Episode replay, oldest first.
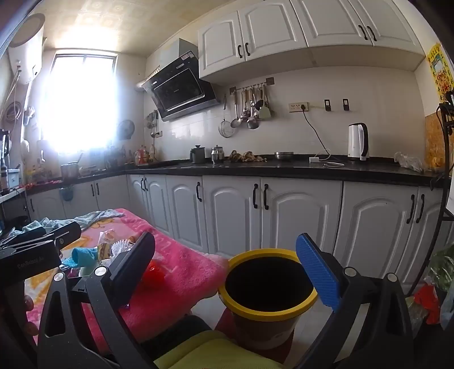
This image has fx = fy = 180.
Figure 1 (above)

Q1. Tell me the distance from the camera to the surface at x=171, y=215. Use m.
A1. 1.38 m

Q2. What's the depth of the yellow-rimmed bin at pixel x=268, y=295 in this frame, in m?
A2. 0.52 m

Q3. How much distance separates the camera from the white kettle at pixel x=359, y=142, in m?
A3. 0.78 m

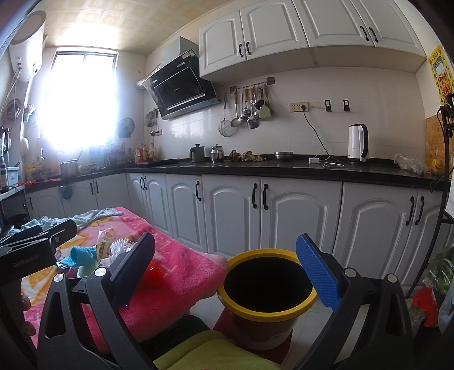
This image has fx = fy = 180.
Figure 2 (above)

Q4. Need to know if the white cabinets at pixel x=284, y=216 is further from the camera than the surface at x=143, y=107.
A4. Nope

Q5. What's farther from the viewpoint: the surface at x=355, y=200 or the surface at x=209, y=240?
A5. The surface at x=209, y=240

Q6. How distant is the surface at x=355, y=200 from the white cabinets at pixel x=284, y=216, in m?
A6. 0.35 m

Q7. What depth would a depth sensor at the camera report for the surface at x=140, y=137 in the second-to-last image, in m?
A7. 2.39 m

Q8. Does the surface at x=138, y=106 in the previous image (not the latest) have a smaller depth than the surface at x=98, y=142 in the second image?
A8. Nope

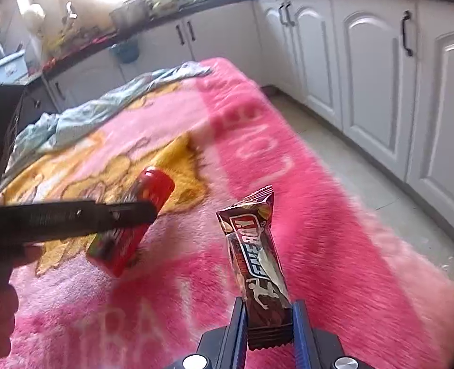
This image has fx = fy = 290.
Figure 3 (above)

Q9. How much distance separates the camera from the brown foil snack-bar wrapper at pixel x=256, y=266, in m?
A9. 0.13 m

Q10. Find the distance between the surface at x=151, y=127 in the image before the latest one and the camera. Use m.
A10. 2.30 m

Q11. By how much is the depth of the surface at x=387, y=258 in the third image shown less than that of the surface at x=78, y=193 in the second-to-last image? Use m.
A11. 1.14 m

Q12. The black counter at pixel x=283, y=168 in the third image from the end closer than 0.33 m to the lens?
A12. Nope

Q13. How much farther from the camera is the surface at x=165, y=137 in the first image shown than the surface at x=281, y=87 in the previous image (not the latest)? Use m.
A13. 0.96 m

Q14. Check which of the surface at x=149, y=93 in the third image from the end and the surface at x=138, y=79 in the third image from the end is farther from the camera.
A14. The surface at x=138, y=79 in the third image from the end

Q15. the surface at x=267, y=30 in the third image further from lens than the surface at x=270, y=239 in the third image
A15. Yep

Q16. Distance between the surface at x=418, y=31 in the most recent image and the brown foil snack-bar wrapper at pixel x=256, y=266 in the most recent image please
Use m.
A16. 0.74 m

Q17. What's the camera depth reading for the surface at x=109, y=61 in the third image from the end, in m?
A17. 1.78 m

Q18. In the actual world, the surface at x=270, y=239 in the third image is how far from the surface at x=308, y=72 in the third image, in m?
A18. 1.30 m

